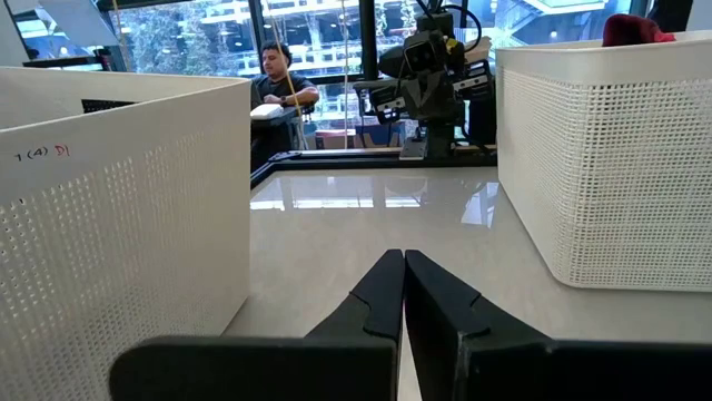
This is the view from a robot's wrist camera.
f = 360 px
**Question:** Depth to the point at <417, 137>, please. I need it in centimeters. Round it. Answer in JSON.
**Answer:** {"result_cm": 89}

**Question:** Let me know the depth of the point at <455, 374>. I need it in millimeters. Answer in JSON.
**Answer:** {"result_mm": 60}

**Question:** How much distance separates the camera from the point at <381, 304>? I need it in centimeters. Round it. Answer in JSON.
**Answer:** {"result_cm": 7}

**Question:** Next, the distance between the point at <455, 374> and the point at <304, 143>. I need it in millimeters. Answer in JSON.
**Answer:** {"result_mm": 3332}

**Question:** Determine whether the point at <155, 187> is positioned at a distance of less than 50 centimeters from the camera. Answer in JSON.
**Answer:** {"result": true}

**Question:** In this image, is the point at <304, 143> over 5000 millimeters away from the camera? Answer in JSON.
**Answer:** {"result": false}

